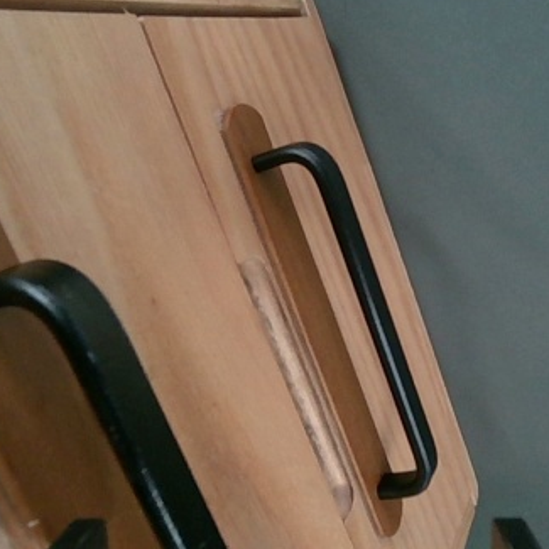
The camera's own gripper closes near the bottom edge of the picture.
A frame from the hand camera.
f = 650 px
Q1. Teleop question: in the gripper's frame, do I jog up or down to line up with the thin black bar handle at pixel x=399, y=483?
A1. Down.

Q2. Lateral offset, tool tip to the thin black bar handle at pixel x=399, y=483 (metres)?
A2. Right 0.040 metres.

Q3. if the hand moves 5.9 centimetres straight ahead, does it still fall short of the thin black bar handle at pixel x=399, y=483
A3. Yes.

